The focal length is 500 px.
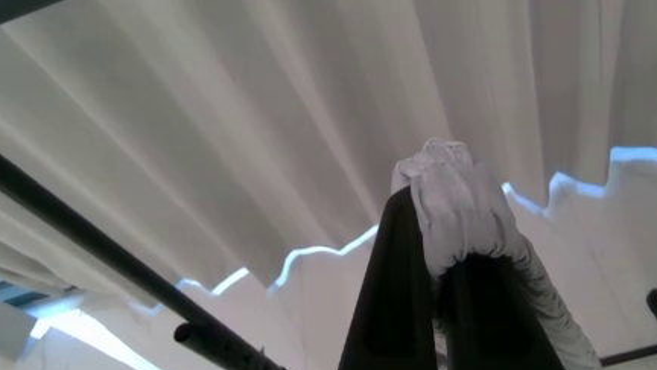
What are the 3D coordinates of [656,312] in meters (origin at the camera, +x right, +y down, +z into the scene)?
(0.742, 0.288, 1.018)

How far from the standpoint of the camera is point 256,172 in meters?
1.235

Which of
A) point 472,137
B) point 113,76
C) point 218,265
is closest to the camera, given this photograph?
point 113,76

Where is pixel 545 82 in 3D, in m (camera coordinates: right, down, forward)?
(0.475, -0.223, 1.043)

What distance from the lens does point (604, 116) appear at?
109.3 centimetres

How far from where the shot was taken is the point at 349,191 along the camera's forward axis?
51.44 inches

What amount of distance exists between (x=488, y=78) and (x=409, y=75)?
0.178 meters

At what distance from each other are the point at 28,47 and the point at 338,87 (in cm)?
55.3

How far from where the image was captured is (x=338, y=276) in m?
1.429

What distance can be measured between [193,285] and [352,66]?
92.4 cm

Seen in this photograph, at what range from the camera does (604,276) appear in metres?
1.138

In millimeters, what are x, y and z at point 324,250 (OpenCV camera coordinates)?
(-6, 200, 1486)

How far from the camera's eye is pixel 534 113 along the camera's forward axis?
42.45 inches

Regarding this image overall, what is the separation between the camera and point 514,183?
1.311 metres

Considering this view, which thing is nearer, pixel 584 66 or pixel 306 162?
pixel 584 66

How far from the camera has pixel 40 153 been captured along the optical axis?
1.133 meters

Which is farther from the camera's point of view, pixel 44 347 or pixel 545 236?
pixel 44 347

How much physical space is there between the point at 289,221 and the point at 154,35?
1.996 feet

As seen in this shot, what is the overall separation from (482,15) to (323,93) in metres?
0.350

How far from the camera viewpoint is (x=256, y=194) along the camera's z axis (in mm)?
1297

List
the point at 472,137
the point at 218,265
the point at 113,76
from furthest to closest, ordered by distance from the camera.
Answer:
the point at 218,265, the point at 472,137, the point at 113,76

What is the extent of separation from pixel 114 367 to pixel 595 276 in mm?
1388

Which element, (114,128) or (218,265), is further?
(218,265)
